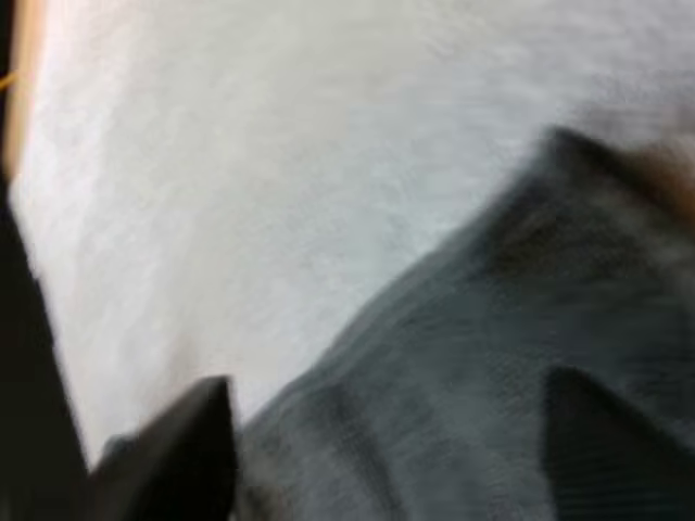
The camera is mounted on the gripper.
<question>What is the depth value of the point at (217, 477) in cm? A rough figure will do. Don't use digits.</question>
<answer>Ten centimetres</answer>
<question>What is the depth value of the point at (420, 470) in cm? A rough figure will do. Don't use digits.</question>
<answer>Twenty centimetres</answer>
<question>What is the depth value of the point at (47, 190) in cm? A rough figure will do. Don't use digits.</question>
<answer>Fifty-seven centimetres</answer>
<question>What is the depth value of the point at (611, 96) in cm? A rough figure will do. Don't use digits.</question>
<answer>Fourteen centimetres</answer>
<question>What is the depth value of the point at (490, 212) in cm? A rough figure will do. Don't use digits.</question>
<answer>Seventeen centimetres</answer>
<question>What is the depth value of the point at (96, 135) in cm? A rough figure will do. Don't use digits.</question>
<answer>Forty-three centimetres</answer>
<question>From the point at (96, 135), how far is the point at (217, 477) in cm? A rough figure will do. Don't use digits.</question>
<answer>Thirty-eight centimetres</answer>
